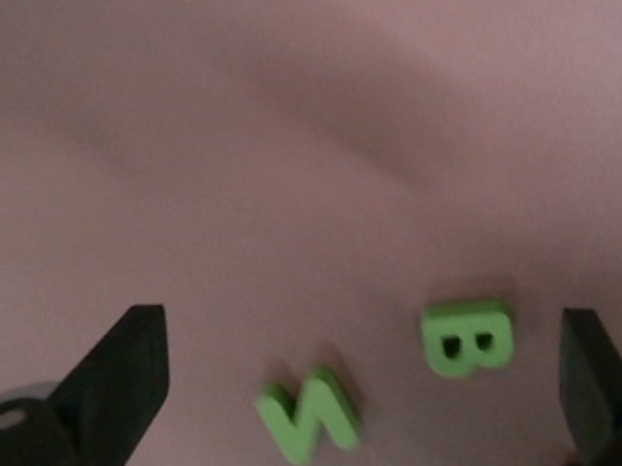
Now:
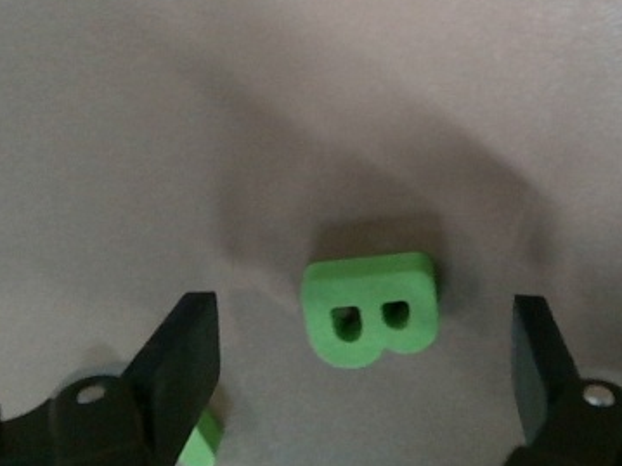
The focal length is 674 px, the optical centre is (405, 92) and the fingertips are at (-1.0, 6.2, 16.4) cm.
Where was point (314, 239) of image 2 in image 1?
[428, 291]
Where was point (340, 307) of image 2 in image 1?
[447, 337]
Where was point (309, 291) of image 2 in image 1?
[426, 326]
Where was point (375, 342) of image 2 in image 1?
[471, 360]
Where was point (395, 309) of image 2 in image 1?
[484, 339]
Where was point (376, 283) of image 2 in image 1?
[471, 320]
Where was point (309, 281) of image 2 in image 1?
[425, 319]
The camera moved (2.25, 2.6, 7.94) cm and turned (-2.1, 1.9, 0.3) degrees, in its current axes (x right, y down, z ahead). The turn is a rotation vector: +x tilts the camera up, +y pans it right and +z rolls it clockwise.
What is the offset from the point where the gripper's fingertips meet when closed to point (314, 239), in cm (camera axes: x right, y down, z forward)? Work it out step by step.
Match in image 1: (428, 291)
Lens distortion: small
Corrected for the turn = (428, 291) rotated by (2.1, -1.9, -0.3) degrees = (406, 264)
Shift in x = 406 - 314 = 92 px
Pixels from centre = 406 - 405 = 1 px
Depth = (focal length * move right - pixels from centre * move ahead) / shift = (674 * 2.25 - 1 * 7.94) / 92 = (1516.5 - 7.94) / 92 = 1508.56 / 92 = 16.4 cm
Right of the camera = (x - centre x) * depth / focal length = (314 - 405) * 16.4 / 674 = -2.2 cm
Down from the camera = (y - centre y) * depth / focal length = (239 - 92) * 16.4 / 674 = 3.6 cm
Offset = (right, down, depth) - fingertips = (-2.2, 3.6, 16.4) - (-1.0, 6.2, 16.4) = (-1.2, -2.6, 0.0) cm
Would the fingertips close on that exact spot? no
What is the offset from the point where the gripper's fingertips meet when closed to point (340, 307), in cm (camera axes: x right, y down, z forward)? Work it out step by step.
Match in image 1: (447, 337)
Lens distortion: small
Corrected for the turn = (447, 337) rotated by (2.1, -1.9, -0.3) degrees = (425, 309)
Shift in x = 425 - 340 = 85 px
Pixels from centre = 425 - 405 = 20 px
Depth = (focal length * move right - pixels from centre * move ahead) / shift = (674 * 2.25 - 20 * 7.94) / 85 = (1516.5 - 158.8) / 85 = 1357.7 / 85 = 16.0 cm
Right of the camera = (x - centre x) * depth / focal length = (340 - 405) * 16.0 / 674 = -1.5 cm
Down from the camera = (y - centre y) * depth / focal length = (307 - 92) * 16.0 / 674 = 5.1 cm
Offset = (right, down, depth) - fingertips = (-1.5, 5.1, 16.0) - (-1.0, 6.2, 16.4) = (-0.5, -1.1, -0.4) cm
Would the fingertips close on that exact spot? maybe
